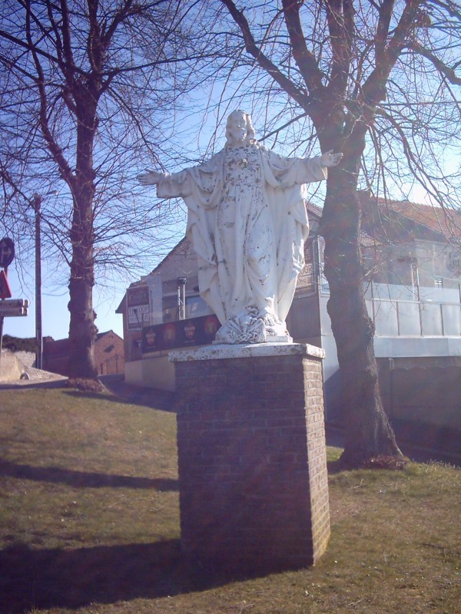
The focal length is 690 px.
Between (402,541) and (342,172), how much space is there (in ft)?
18.6

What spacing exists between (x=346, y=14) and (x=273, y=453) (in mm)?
5756

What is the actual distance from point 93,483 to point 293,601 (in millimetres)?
4403

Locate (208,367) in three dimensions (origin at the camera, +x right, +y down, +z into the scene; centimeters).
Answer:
(-19, 52, 593)

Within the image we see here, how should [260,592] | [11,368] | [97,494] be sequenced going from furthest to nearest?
[11,368] > [97,494] > [260,592]

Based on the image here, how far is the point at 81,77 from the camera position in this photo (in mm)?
9398

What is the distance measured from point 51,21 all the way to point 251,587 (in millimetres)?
7304

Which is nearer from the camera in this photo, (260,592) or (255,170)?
(260,592)

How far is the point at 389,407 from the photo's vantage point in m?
18.5

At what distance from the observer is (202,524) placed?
18.9 feet

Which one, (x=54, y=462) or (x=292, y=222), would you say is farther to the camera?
(x=54, y=462)

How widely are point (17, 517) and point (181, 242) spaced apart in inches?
229

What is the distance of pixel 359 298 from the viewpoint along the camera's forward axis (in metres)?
10.4

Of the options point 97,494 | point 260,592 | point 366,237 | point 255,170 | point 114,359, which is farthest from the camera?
point 114,359

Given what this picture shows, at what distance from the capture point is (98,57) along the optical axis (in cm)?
984

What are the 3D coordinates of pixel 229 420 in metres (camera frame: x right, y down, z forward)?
(-0.01, 0.96, 5.82)

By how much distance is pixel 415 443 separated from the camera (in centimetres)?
1588

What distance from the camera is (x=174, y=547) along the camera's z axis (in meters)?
6.21

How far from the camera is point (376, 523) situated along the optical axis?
680cm

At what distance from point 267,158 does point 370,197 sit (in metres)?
4.15

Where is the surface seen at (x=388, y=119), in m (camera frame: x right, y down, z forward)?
(2.08, -2.47, 9.12)

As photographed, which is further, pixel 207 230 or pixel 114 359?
pixel 114 359

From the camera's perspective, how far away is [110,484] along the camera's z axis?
8672 millimetres
